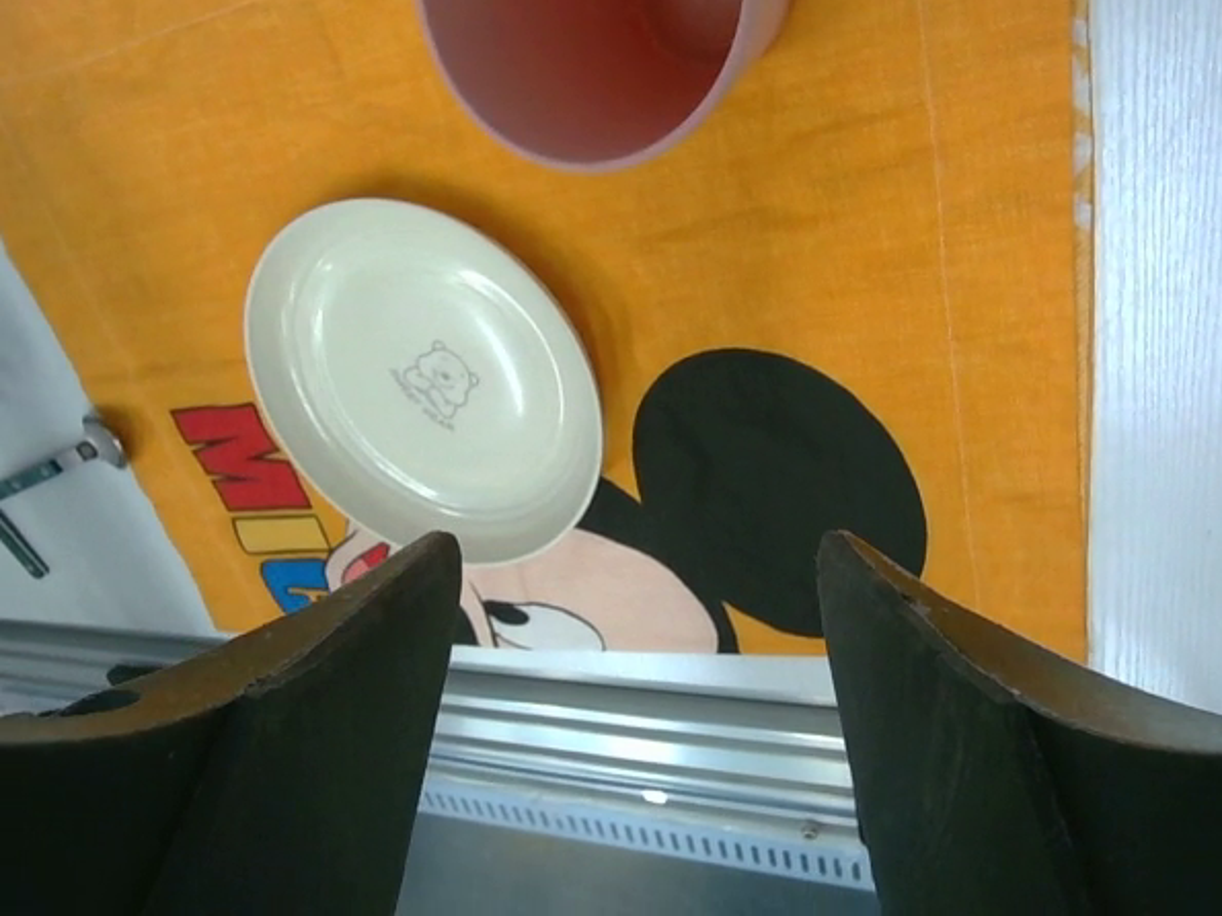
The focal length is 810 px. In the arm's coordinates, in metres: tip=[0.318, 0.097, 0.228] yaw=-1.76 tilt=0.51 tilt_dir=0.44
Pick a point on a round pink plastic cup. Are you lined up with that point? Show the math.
Round pink plastic cup: at (586, 44)
Spot straight below the gripper: (805, 262)
Offset right in the image ≈ -0.071 m
Offset up in the image ≈ 0.080 m
Image right, in the arm's axes = (cos(yaw), sin(yaw)) = (cos(-1.76), sin(-1.76)) = (-0.188, -0.982)
Image up, in the arm's axes = (-sin(yaw), cos(yaw)) = (0.982, -0.188)
Move = offset right × image right + offset up × image up = -0.071 × (-0.188, -0.982) + 0.080 × (0.982, -0.188) = (0.092, 0.055) m
New position = tip + move = (0.318, 0.097) + (0.092, 0.055) = (0.410, 0.152) m
Distance to move = √(0.092² + 0.055²) = 0.107 m
Lined up (within 0.02 m)? 0.107 ≥ 0.02, so no
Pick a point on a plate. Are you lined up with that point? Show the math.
Plate: at (426, 387)
Spot straight below the gripper: (805, 262)
Offset right in the image ≈ -0.189 m
Offset up in the image ≈ -0.084 m
Image right, in the arm's axes = (cos(yaw), sin(yaw)) = (cos(-1.76), sin(-1.76)) = (-0.188, -0.982)
Image up, in the arm's axes = (-sin(yaw), cos(yaw)) = (0.982, -0.188)
Move = offset right × image right + offset up × image up = -0.189 × (-0.188, -0.982) + (-0.084) × (0.982, -0.188) = (-0.047, 0.201) m
New position = tip + move = (0.318, 0.097) + (-0.047, 0.201) = (0.271, 0.298) m
Distance to move = √((-0.047)² + 0.201²) = 0.206 m
Lined up (within 0.02 m)? 0.206 ≥ 0.02, so no
